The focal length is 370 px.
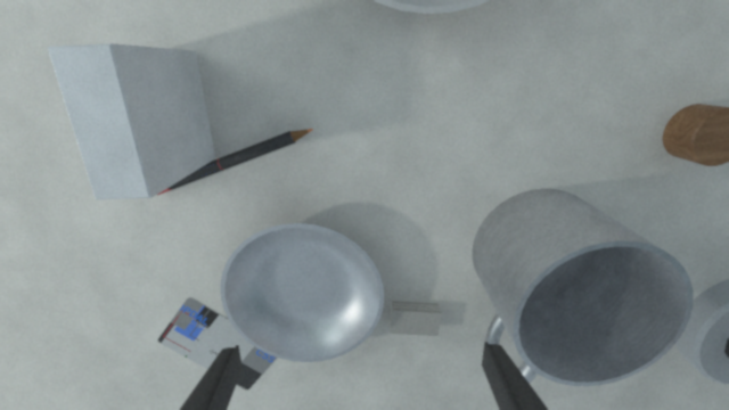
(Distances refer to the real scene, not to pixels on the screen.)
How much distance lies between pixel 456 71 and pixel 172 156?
6.65 inches

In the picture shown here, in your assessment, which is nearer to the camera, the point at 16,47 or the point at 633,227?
the point at 16,47

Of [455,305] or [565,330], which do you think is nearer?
[565,330]

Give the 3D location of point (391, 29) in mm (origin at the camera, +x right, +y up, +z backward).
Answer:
(16, 104, -218)

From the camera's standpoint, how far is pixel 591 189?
0.252 m

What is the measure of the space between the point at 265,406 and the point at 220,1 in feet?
1.027

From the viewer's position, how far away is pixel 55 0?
0.699ft

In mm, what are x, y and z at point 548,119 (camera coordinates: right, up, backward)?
(117, 55, -236)

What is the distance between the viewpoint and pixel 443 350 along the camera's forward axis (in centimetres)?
30.1

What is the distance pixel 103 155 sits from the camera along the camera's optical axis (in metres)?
0.164

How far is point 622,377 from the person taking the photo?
0.678ft

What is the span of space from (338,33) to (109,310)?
0.882 ft

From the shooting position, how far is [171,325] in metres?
0.292

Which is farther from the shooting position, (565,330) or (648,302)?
(565,330)

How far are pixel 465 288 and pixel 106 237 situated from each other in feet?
0.872

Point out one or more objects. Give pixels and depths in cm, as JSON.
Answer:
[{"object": "bowl", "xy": [302, 293], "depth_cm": 27.8}, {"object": "card", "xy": [209, 336], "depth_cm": 29.6}, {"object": "cylinder", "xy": [698, 134], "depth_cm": 21.5}, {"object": "block", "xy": [415, 318], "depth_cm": 27.5}, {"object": "pencil", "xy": [242, 156], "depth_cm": 23.7}, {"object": "mug", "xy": [584, 296], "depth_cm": 26.1}]

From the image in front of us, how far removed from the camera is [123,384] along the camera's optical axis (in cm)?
31.5

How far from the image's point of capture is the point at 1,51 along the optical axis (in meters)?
0.223
